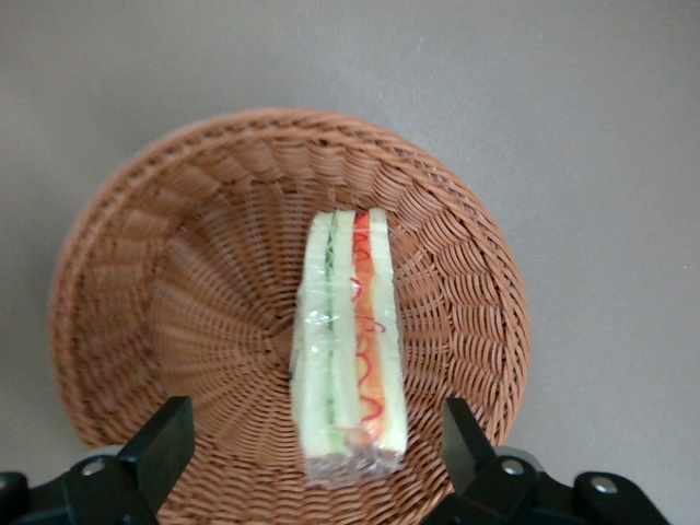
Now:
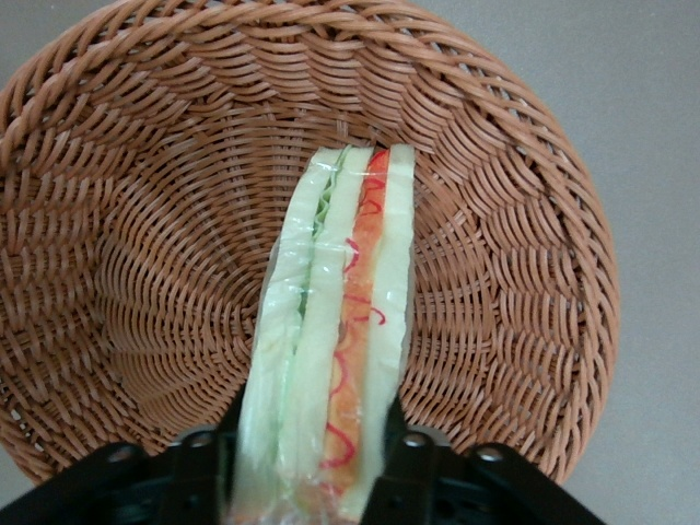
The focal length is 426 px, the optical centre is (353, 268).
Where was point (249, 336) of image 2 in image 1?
[269, 351]
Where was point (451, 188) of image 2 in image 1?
[411, 235]
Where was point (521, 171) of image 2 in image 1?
[454, 224]
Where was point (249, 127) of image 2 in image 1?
[264, 198]
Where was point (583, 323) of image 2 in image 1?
[505, 324]
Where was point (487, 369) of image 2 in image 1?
[447, 365]
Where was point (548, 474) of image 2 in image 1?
[493, 435]
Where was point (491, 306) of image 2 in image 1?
[446, 318]
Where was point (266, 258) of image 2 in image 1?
[280, 292]
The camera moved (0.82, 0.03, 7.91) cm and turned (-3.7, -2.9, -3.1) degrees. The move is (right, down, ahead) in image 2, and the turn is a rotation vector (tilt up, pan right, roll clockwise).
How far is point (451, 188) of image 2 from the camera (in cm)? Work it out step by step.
In image 1: (411, 235)
Lens distortion: small
With the camera's turn undone = (411, 235) rotated by (3.7, 2.9, 3.1) degrees = (436, 211)
Shift in y = 211 - 188 = 23 px
Pixels from centre = 211 - 268 = -57 px
Depth = (focal length · move down - pixels from centre · move ahead) / shift = (426 · 0.03 - (-57) · 7.91) / 23 = (12.78 - (-450.87)) / 23 = 463.65 / 23 = 20.2 cm
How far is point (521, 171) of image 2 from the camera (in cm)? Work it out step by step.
In image 1: (454, 224)
Lens distortion: small
With the camera's turn undone = (454, 224) rotated by (3.7, 2.9, 3.1) degrees = (481, 201)
Shift in x = 481 - 521 = -40 px
Pixels from centre = 481 - 353 = 128 px
Depth = (focal length · move right - pixels from centre · move ahead) / shift = (426 · 0.82 - 128 · 7.91) / (-40) = (349.32 - 1012.48) / (-40) = -663.16 / (-40) = 16.6 cm
